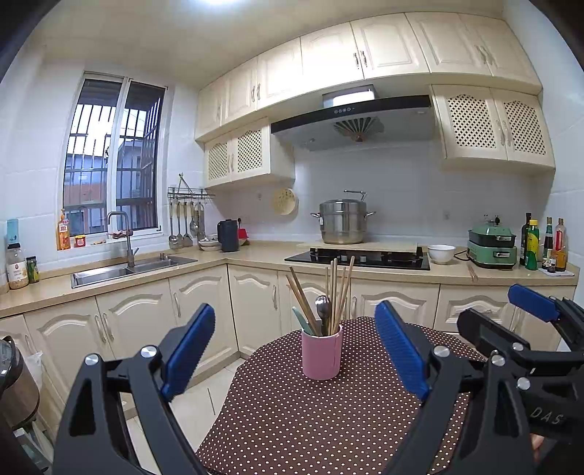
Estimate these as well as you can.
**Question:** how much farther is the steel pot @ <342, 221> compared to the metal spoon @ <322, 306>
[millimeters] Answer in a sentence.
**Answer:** Along the viewing axis, the steel pot @ <342, 221> lies beyond the metal spoon @ <322, 306> by 729 mm.

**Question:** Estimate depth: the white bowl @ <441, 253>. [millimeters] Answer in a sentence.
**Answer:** Seen from the camera, the white bowl @ <441, 253> lies at a depth of 906 mm.

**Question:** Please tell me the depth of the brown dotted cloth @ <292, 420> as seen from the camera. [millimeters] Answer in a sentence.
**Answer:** From the viewpoint of this photo, the brown dotted cloth @ <292, 420> is 290 mm away.

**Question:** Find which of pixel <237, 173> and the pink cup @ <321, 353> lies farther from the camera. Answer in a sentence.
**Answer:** Between pixel <237, 173> and the pink cup @ <321, 353>, the more distant from the lens is pixel <237, 173>.

